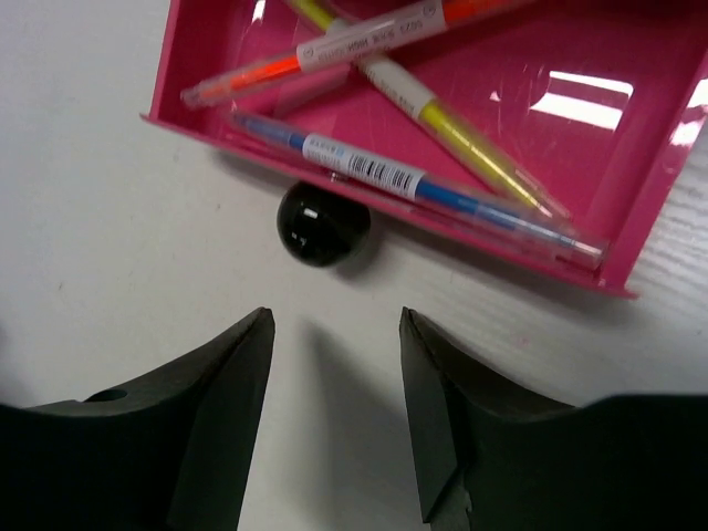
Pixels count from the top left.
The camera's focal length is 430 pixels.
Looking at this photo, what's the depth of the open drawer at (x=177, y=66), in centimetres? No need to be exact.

16 centimeters

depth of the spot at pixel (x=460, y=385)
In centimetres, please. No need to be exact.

8 centimeters

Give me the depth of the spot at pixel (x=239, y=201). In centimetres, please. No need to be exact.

19 centimeters

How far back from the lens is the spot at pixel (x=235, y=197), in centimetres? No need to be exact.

20 centimeters

